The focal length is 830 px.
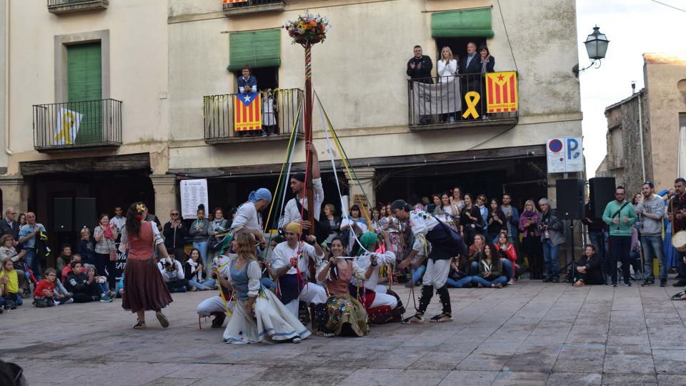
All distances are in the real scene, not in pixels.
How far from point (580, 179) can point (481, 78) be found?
3.73m

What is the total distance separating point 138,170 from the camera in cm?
2266

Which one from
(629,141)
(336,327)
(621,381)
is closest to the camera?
(621,381)

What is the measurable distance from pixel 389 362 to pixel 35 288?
1047 cm

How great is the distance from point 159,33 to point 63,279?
7.94 m

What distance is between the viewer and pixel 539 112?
19125mm

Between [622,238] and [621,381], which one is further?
[622,238]

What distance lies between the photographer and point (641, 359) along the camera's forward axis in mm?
7641

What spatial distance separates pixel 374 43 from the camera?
20250 mm

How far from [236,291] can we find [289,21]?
3.79m

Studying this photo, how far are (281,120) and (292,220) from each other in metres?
9.81

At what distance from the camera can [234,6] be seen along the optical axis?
21000 mm

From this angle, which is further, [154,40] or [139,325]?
[154,40]

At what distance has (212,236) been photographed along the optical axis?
19172mm

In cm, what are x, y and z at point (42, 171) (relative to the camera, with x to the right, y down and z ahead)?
(-819, -59, 2256)

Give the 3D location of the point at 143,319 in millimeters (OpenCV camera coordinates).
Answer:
(-2694, 1707, 11211)

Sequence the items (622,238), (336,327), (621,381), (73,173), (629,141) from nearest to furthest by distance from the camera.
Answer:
(621,381) < (336,327) < (622,238) < (73,173) < (629,141)

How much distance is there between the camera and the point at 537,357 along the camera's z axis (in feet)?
25.9

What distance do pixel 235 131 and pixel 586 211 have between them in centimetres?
876

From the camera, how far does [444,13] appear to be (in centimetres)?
1972

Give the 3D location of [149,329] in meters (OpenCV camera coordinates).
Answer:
(-2.59, 1.83, 11.09)

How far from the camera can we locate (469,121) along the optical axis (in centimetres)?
1923

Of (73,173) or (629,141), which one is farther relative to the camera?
(629,141)
